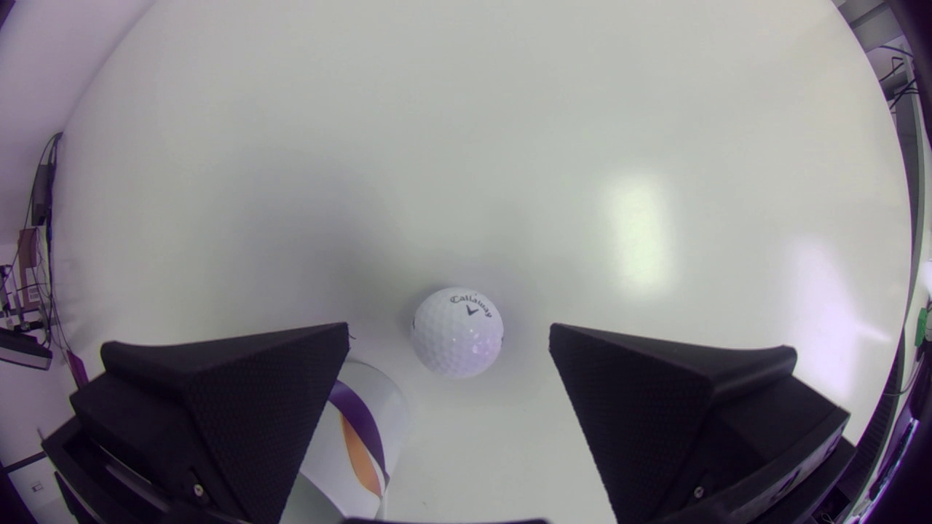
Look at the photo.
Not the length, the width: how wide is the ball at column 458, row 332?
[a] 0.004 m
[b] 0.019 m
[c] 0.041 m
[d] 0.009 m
[c]
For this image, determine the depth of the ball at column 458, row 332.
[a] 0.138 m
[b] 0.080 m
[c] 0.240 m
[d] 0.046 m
[a]
